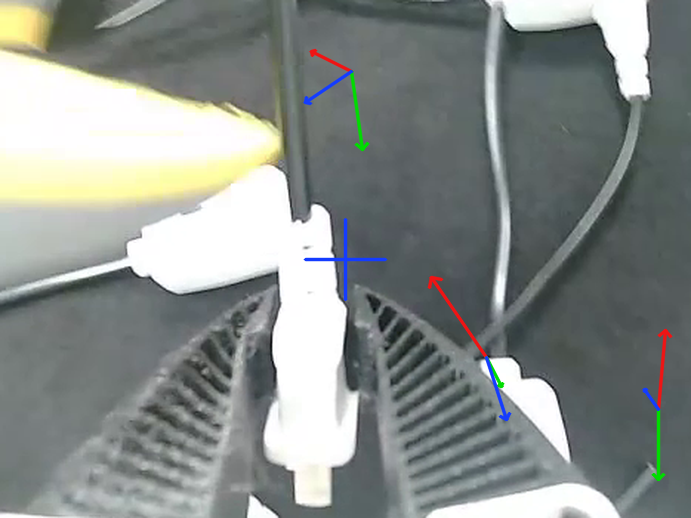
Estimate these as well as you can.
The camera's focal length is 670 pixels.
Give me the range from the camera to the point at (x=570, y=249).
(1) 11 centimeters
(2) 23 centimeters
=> (2) 23 centimeters
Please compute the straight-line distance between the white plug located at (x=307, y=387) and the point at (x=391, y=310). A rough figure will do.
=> 2 centimeters.
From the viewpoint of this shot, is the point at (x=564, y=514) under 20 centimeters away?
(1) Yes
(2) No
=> (1) Yes
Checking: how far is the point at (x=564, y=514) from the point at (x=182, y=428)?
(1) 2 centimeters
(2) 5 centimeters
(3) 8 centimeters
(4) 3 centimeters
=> (2) 5 centimeters
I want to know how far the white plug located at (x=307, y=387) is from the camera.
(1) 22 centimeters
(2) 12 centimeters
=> (2) 12 centimeters
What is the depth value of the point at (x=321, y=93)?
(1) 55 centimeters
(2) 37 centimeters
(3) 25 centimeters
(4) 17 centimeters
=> (3) 25 centimeters
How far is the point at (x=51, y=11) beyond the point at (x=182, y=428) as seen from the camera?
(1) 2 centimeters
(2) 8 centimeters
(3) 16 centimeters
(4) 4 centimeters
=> (4) 4 centimeters
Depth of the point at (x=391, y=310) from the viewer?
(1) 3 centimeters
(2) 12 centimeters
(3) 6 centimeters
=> (2) 12 centimeters
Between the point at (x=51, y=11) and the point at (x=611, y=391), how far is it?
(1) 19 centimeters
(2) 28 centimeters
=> (1) 19 centimeters
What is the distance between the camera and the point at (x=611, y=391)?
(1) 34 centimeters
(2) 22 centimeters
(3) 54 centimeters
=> (2) 22 centimeters
